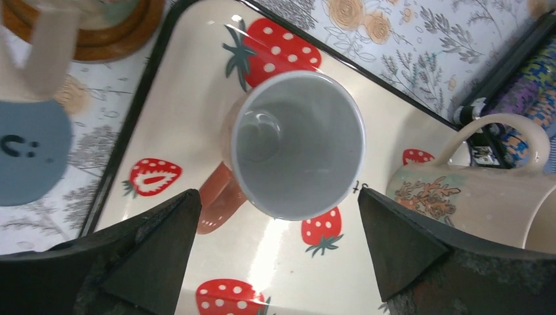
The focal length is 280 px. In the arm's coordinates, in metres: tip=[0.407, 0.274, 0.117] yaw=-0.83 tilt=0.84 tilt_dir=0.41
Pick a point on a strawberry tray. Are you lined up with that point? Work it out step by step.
Strawberry tray: at (271, 266)
Going straight down, the gripper lands at: (238, 170)
Offset right in the image ≈ 0.029 m
Offset up in the image ≈ -0.094 m
Image right, in the arm's axes = (cos(yaw), sin(yaw)) = (cos(-0.83), sin(-0.83)) = (0.675, -0.738)
Image up, in the arm's axes = (-sin(yaw), cos(yaw)) = (0.738, 0.675)
Move = offset right * image right + offset up * image up = 0.029 * (0.675, -0.738) + (-0.094) * (0.738, 0.675) = (-0.050, -0.085) m
Goal = tip + move = (0.407, 0.274) + (-0.050, -0.085) = (0.357, 0.189) m
Length of the move = sqrt((-0.050)^2 + (-0.085)^2) = 0.099 m
Lined up (within 0.02 m)? 0.099 >= 0.02, so no
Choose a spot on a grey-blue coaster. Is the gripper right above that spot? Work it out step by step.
Grey-blue coaster: at (35, 124)
Going straight down, the gripper lands at: (238, 170)
Offset right in the image ≈ -0.145 m
Offset up in the image ≈ 0.040 m
Image right, in the arm's axes = (cos(yaw), sin(yaw)) = (cos(-0.83), sin(-0.83)) = (0.675, -0.738)
Image up, in the arm's axes = (-sin(yaw), cos(yaw)) = (0.738, 0.675)
Move = offset right * image right + offset up * image up = -0.145 * (0.675, -0.738) + 0.040 * (0.738, 0.675) = (-0.068, 0.134) m
Goal = tip + move = (0.407, 0.274) + (-0.068, 0.134) = (0.339, 0.408) m
Length of the move = sqrt((-0.068)^2 + 0.134^2) = 0.150 m
Lined up (within 0.02 m)? 0.150 >= 0.02, so no
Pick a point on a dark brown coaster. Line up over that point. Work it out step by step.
Dark brown coaster: at (109, 44)
Going straight down, the gripper lands at: (238, 170)
Offset right in the image ≈ -0.094 m
Offset up in the image ≈ 0.097 m
Image right, in the arm's axes = (cos(yaw), sin(yaw)) = (cos(-0.83), sin(-0.83)) = (0.675, -0.738)
Image up, in the arm's axes = (-sin(yaw), cos(yaw)) = (0.738, 0.675)
Move = offset right * image right + offset up * image up = -0.094 * (0.675, -0.738) + 0.097 * (0.738, 0.675) = (0.008, 0.135) m
Goal = tip + move = (0.407, 0.274) + (0.008, 0.135) = (0.415, 0.409) m
Length of the move = sqrt(0.008^2 + 0.135^2) = 0.135 m
Lined up before the move (within 0.02 m)? 0.135 >= 0.02, so no
